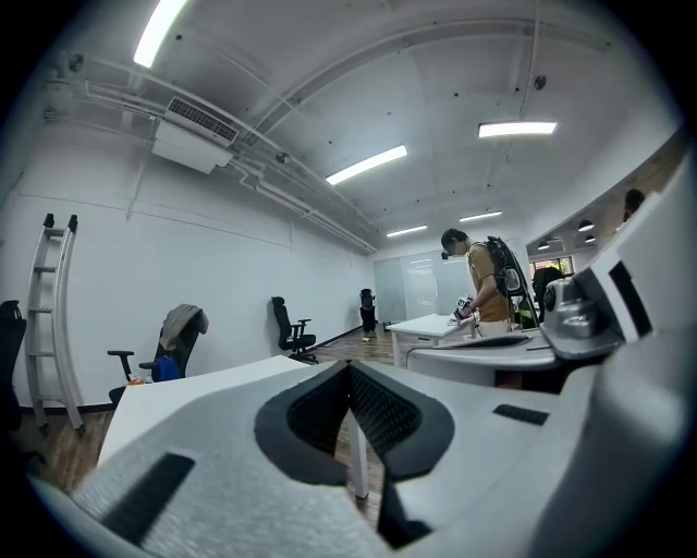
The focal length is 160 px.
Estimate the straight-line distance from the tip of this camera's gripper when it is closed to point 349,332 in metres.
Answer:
4.595

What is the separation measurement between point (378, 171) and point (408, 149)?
31.14 inches

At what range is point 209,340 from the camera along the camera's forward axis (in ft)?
5.427

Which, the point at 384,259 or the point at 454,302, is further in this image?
the point at 384,259

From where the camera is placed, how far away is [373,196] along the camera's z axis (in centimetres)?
404.9

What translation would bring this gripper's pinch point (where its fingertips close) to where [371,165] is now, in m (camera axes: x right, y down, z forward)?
(0.320, -1.585, 1.831)

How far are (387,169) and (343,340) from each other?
13.108 feet

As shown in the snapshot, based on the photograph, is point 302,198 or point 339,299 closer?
point 302,198

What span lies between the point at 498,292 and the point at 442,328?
0.521 m

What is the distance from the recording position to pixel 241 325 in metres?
2.076

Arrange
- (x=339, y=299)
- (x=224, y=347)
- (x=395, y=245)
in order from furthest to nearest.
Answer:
(x=395, y=245) > (x=339, y=299) > (x=224, y=347)

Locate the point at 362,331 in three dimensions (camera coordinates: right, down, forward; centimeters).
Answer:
(41.9, 151.7, 457.2)

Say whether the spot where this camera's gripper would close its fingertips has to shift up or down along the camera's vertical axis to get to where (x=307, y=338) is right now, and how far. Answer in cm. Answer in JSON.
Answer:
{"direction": "down", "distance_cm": 91.9}

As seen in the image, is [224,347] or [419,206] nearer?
[224,347]

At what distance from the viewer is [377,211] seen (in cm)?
492.7

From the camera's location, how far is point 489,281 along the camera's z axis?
1.014 m

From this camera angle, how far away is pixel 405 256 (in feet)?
18.013

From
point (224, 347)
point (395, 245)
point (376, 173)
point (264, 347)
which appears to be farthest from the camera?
point (395, 245)

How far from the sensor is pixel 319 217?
3.303 meters

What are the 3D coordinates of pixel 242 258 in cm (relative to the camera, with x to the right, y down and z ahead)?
(-158.5, -30.4, 222.9)

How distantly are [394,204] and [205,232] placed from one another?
4580 mm

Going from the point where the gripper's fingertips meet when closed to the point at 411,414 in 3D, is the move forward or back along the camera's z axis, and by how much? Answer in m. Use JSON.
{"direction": "back", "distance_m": 0.051}

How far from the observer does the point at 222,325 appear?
1.847m

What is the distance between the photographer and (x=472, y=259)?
1146mm

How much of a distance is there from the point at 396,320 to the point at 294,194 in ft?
15.774

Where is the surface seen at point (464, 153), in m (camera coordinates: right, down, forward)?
(2.365, -2.550, 2.420)

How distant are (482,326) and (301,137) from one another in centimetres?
337.8
